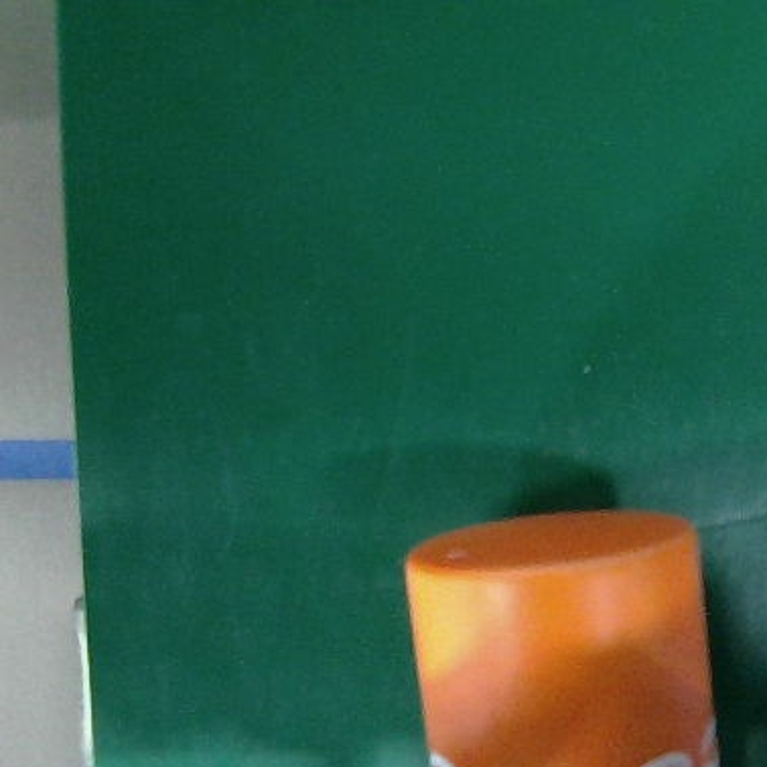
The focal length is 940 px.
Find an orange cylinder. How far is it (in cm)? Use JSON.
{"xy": [559, 623], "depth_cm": 12.8}
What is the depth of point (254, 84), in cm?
15.6
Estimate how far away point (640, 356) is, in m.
0.164
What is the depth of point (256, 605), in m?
0.168
